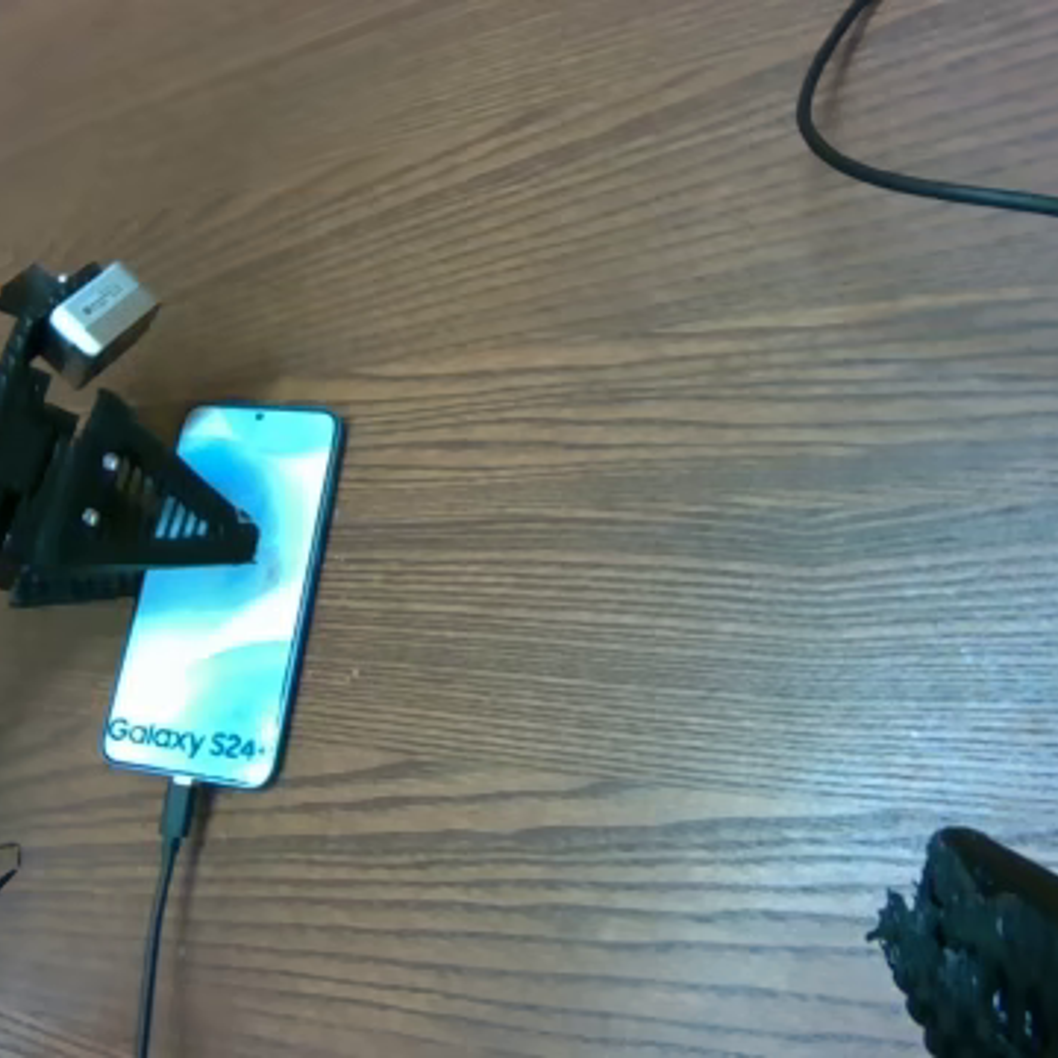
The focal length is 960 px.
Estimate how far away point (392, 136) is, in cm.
46.3
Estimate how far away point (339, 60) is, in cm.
50.5
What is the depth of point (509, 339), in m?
0.386
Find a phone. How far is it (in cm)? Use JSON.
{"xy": [221, 615], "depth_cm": 39.7}
